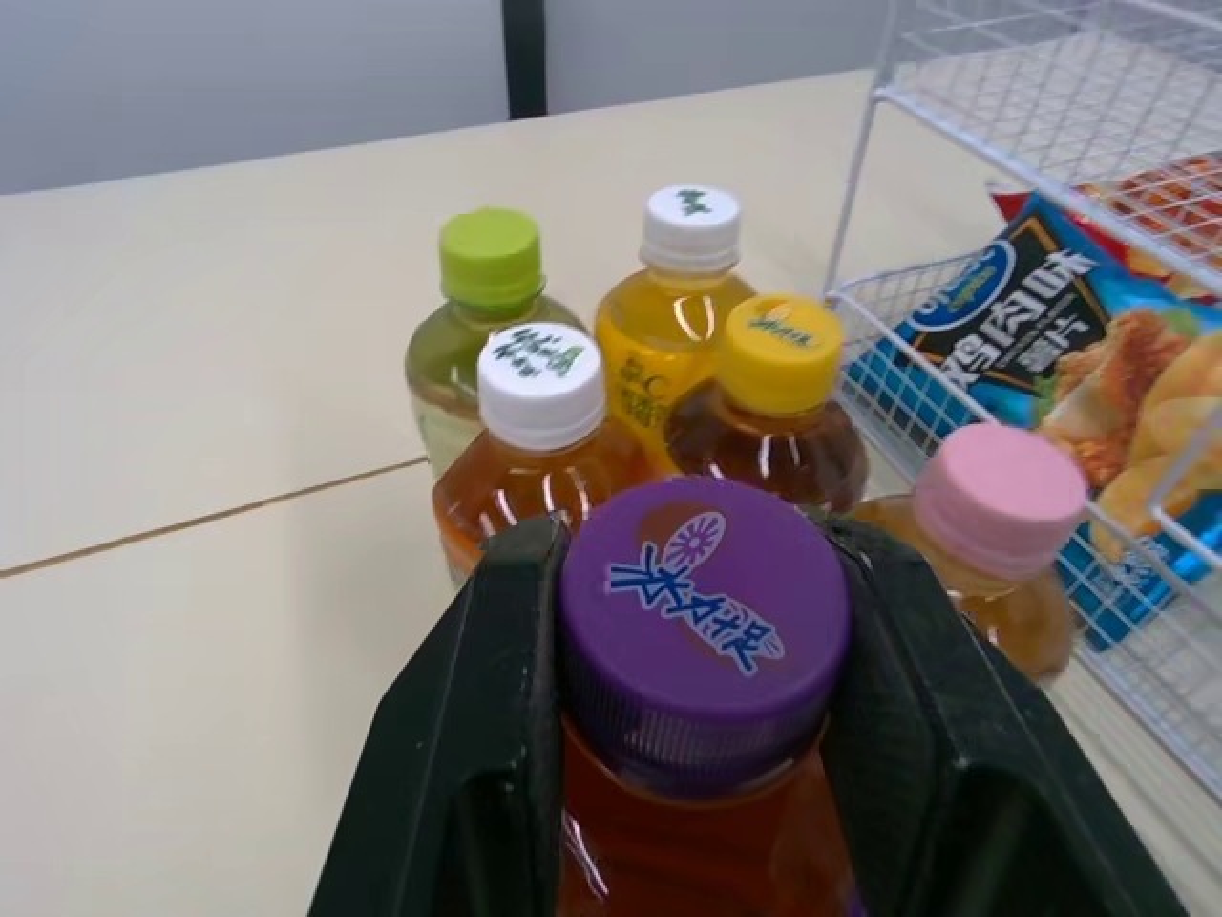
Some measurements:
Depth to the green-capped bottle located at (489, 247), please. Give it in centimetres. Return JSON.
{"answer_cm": 21.5}
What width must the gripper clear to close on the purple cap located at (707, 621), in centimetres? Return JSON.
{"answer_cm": 2.8}
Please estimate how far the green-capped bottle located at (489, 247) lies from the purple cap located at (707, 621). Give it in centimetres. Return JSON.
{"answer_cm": 16.6}
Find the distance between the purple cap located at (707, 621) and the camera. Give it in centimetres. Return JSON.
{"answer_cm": 7.5}
